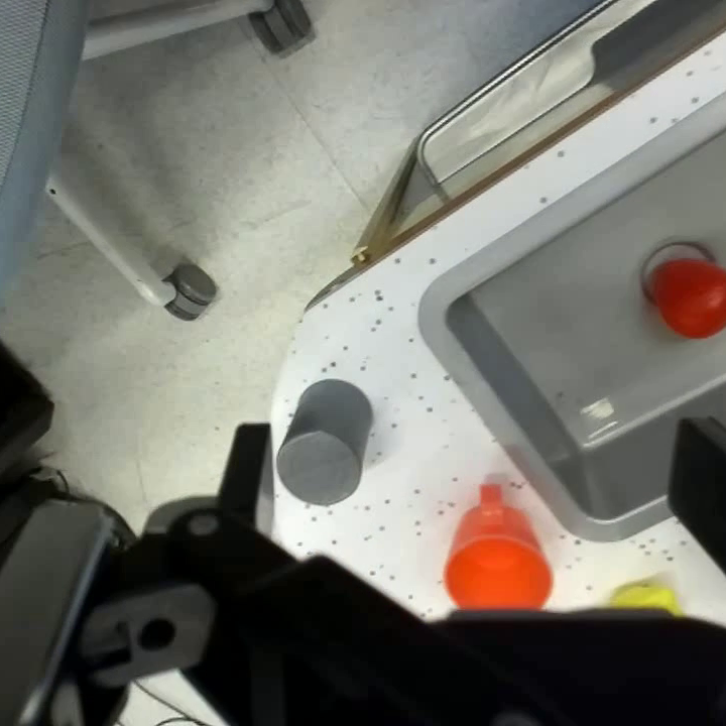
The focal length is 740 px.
A point further along the ray from the orange cup at pixel [497, 568] past the plain grey cylinder at pixel [323, 450] lies on which side of the plain grey cylinder at pixel [323, 450], right or left?
Answer: Left
From the camera's view, which way should the plain grey cylinder at pixel [323, 450] be slid if it is meant to get closer to the orange cup at pixel [497, 568] sideways: right or left?
Answer: Right
